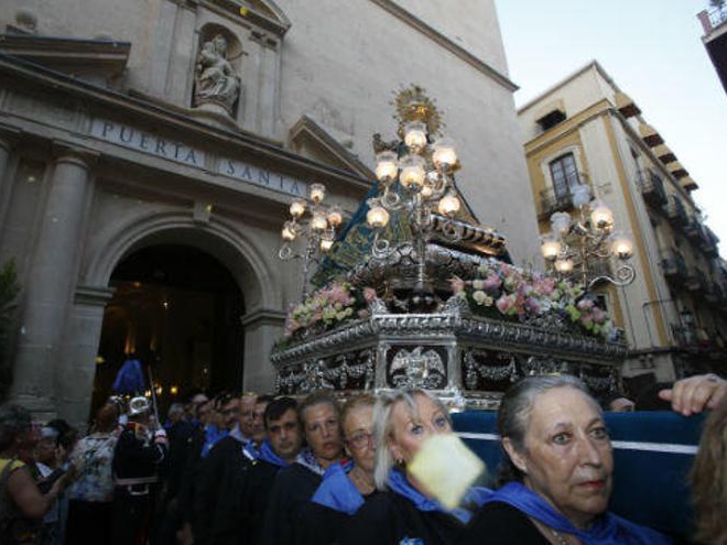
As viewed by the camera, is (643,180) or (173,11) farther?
(643,180)

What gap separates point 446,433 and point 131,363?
4671mm

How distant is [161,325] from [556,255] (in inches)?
411

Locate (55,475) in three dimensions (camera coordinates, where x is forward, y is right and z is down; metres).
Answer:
(3.28, -2.27, 1.49)

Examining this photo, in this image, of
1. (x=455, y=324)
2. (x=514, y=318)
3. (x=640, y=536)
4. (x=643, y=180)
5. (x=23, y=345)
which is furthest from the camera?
(x=643, y=180)

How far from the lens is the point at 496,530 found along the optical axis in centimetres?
127

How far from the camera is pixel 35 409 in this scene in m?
5.26

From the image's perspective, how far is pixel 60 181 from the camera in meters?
6.35

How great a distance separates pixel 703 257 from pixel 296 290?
2578 centimetres

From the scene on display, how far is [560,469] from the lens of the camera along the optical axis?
1.37 metres

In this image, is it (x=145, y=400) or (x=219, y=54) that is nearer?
(x=145, y=400)

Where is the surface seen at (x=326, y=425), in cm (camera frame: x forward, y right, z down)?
(271, -22, 93)

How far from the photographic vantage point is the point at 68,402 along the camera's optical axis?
5.88m

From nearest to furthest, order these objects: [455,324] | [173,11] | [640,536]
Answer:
[640,536]
[455,324]
[173,11]

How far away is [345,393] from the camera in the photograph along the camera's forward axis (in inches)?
145

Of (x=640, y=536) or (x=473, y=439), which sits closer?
(x=640, y=536)

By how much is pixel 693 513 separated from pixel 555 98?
2476 centimetres

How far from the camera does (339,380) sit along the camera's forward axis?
3866mm

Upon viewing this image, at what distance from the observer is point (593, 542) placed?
52.3 inches

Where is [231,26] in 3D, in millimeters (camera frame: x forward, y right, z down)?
(9666, -2849, -5316)

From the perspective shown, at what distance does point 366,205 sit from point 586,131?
18131 millimetres

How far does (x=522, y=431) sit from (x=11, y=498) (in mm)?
2819

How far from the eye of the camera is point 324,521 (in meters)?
2.09
